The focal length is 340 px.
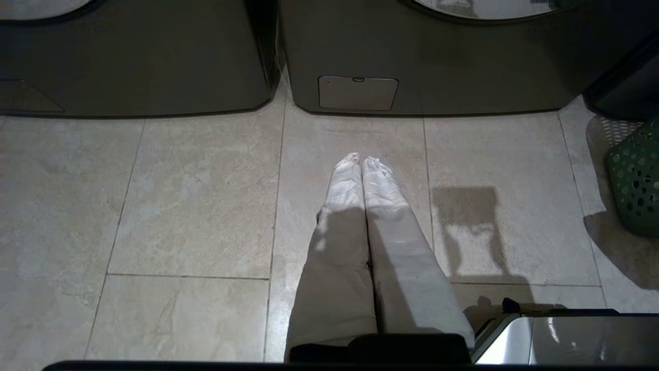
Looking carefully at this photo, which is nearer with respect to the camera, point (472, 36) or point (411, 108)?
point (472, 36)

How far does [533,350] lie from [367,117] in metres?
0.565

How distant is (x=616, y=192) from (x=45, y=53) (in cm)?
114.0

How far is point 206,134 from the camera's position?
0.797 meters

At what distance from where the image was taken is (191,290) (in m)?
0.680

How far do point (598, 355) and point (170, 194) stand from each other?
779mm

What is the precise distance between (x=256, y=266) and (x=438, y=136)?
1.645ft

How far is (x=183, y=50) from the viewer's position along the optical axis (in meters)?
0.610

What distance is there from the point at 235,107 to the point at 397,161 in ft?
1.284

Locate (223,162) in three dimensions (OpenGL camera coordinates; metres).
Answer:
(-0.240, 0.058, -0.773)

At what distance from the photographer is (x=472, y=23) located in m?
0.538

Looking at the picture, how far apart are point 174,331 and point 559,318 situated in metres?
0.642

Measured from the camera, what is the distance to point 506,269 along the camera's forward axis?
687 millimetres

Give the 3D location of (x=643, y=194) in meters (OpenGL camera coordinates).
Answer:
(0.600, -0.013, -0.644)

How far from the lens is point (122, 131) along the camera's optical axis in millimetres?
796

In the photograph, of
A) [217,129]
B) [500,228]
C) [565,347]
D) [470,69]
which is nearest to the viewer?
[565,347]

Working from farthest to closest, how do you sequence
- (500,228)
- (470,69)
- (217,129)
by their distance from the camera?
(217,129)
(500,228)
(470,69)

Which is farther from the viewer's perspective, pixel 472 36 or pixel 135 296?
pixel 135 296

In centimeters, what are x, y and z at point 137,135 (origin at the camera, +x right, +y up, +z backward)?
(-44.8, 12.1, -79.2)

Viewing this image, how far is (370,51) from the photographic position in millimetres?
604

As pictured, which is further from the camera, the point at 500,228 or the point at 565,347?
the point at 500,228

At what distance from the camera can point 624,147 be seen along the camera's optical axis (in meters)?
0.701

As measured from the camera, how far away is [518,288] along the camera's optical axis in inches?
26.53
